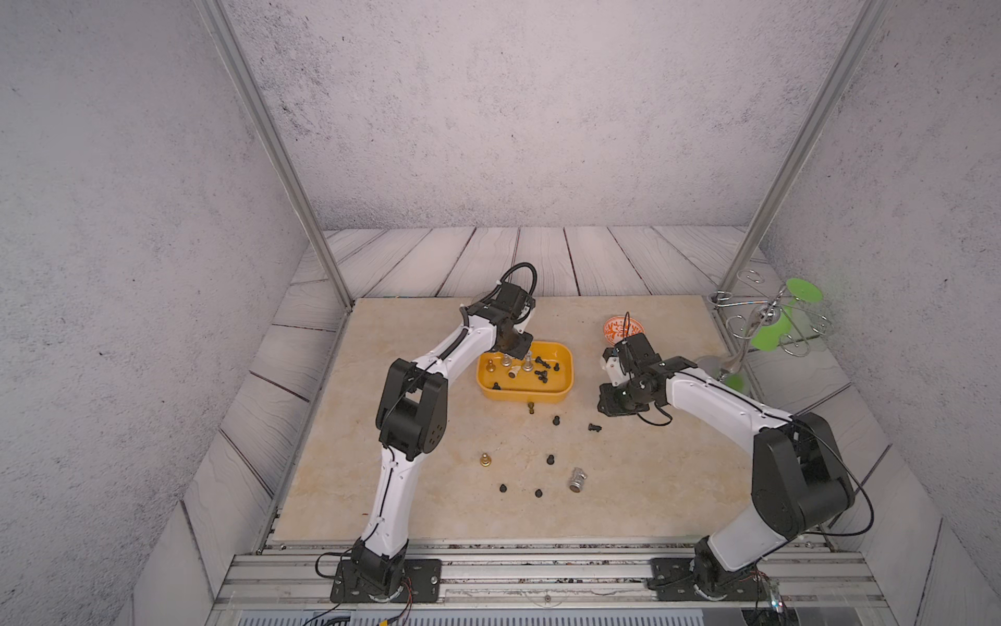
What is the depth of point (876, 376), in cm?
73.9
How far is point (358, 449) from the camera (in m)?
0.928
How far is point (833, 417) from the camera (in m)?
0.839
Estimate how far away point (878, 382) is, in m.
0.737
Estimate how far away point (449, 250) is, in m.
1.131
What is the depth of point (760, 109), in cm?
85.3
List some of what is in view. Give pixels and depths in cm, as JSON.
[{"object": "metal cup tree stand", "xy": [777, 320], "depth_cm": 82.1}, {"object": "silver rook chess piece", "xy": [578, 477], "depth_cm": 86.9}]
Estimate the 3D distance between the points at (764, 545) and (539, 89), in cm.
89.7
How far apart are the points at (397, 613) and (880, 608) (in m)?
0.886
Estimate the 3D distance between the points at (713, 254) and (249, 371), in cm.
122.2
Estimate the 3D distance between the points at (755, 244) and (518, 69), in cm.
77.4
